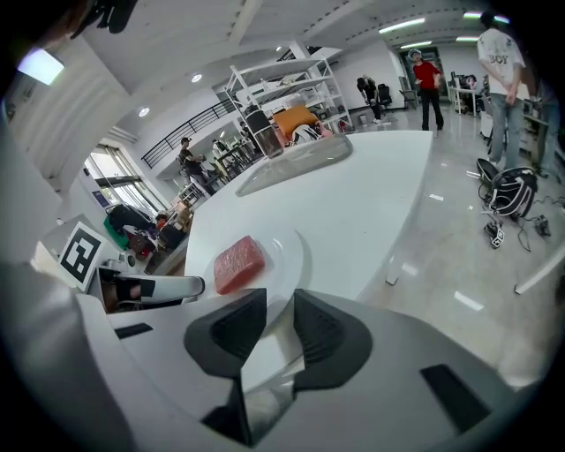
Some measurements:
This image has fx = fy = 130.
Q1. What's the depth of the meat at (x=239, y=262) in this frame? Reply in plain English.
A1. Approximately 144 mm.

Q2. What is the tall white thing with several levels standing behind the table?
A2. A shelving unit

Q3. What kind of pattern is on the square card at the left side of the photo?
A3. It has a black and white blocky pattern, like a square marker code.

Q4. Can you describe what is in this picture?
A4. A gripper's dark jaws point toward a white table with food on a plate and a clear tray, in a large bright room with shelves, clutter and several people in the background.

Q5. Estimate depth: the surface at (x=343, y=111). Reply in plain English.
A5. Depth: 2224 mm.

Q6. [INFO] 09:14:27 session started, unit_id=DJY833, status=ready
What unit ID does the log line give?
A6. DJY833

